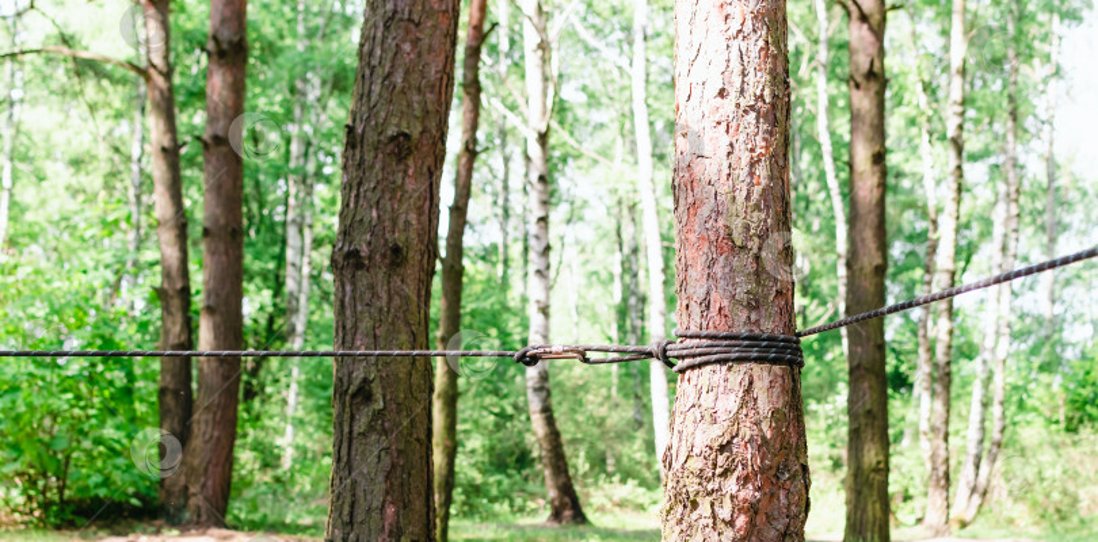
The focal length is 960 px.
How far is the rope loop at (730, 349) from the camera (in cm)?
218.3
